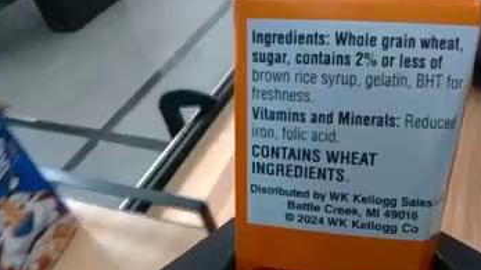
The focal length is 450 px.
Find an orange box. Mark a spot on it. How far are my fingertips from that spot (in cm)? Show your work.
Where the fingertips would meet: at (330, 238), depth ~ 11.0 cm
Orange box: at (358, 39), depth ~ 7.0 cm
Forward = object depth - fingertip depth = 7.0 - 11.0 = -4.0 cm
Right of the fingertips ~ 0.1 cm
Down from the fingertips ~ -3.8 cm
Total distance = sqrt(forward**2 + right**2 + down**2) = sqrt((-4.0)**2 + 0.1**2 + (-3.8)**2) = 5.5 cm
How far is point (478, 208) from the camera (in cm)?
49.3
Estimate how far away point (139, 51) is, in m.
2.927
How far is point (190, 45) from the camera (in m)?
2.871
